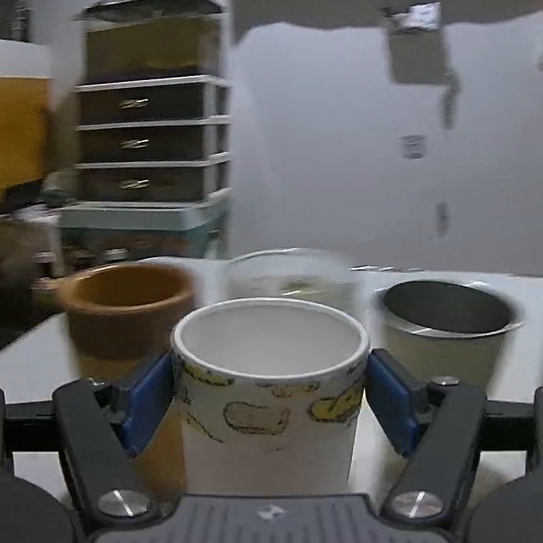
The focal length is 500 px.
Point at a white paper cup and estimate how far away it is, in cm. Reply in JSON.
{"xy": [265, 444], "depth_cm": 11.9}
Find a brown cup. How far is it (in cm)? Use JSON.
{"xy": [124, 320], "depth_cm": 21.7}
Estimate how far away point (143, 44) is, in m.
1.06
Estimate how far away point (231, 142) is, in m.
1.26
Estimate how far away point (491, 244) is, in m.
1.18
